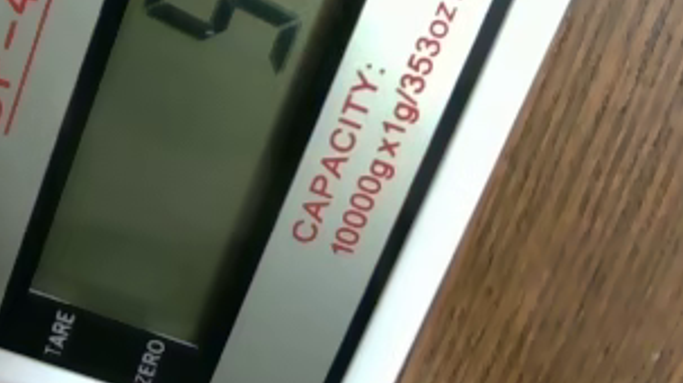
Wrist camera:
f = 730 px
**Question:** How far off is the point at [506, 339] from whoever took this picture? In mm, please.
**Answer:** 101 millimeters.

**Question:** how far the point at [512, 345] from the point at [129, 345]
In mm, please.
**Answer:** 51 millimeters.

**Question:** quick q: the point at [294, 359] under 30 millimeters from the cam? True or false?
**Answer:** False.

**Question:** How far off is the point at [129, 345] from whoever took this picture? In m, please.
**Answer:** 0.078 meters.

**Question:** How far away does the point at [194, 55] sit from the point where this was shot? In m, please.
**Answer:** 0.074 meters.

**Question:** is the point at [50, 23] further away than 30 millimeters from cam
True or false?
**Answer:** True.

